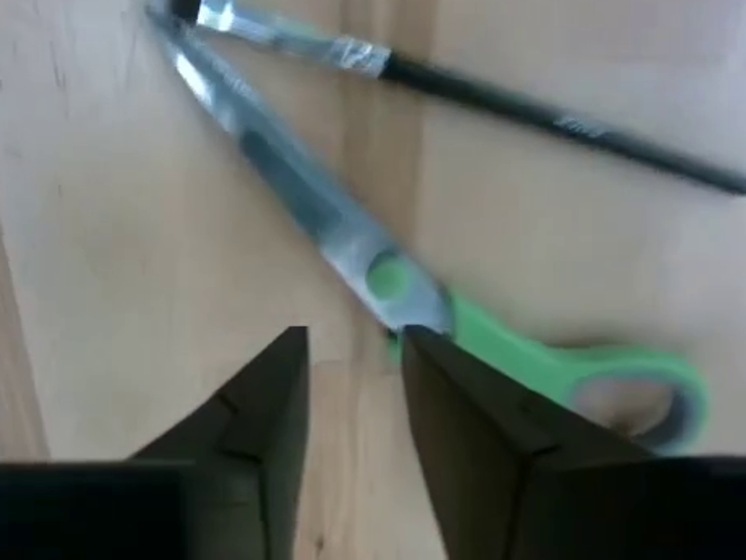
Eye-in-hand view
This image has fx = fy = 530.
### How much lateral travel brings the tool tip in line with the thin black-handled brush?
left: 33 mm

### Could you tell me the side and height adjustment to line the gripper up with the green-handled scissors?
right: 8 mm; up: 5 mm

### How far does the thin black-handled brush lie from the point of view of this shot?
112 mm

